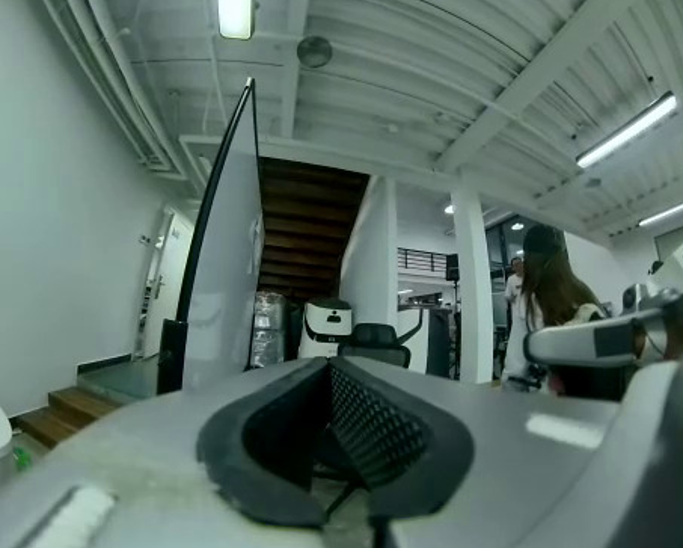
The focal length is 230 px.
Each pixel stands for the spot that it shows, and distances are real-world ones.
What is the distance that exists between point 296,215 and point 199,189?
138.1 centimetres

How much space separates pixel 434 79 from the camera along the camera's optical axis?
1124 mm

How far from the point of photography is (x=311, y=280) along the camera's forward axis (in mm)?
3518

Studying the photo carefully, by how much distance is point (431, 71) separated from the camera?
1.246 meters

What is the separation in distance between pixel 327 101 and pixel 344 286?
231.7 centimetres

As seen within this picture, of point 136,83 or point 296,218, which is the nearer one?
point 136,83

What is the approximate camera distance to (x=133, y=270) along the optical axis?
205.5cm

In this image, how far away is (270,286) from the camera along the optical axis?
3339 mm

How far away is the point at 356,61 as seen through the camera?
120.4 centimetres

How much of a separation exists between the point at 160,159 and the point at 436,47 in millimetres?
2658

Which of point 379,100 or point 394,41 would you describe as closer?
point 394,41

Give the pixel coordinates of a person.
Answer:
[552, 301]

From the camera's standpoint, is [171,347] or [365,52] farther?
[365,52]

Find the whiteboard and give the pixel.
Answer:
[228, 266]

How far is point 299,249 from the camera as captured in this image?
3190 mm

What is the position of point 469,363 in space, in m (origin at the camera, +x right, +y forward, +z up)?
(1.215, 2.031, -0.868)

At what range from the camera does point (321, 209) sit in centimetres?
274.2

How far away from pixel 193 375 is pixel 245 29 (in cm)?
149.0

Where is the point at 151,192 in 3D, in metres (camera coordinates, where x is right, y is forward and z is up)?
(-2.308, 2.103, 0.924)
